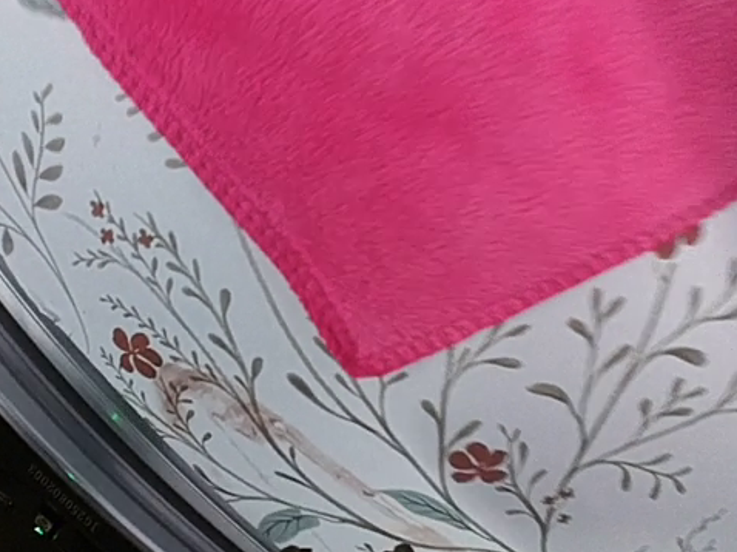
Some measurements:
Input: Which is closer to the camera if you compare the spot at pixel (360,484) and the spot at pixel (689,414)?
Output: spot at pixel (689,414)
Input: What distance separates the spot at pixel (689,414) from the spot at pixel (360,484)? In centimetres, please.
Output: 9.0
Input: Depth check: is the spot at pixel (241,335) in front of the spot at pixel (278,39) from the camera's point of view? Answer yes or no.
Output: no
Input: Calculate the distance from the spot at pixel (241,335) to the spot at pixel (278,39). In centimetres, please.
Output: 6.6
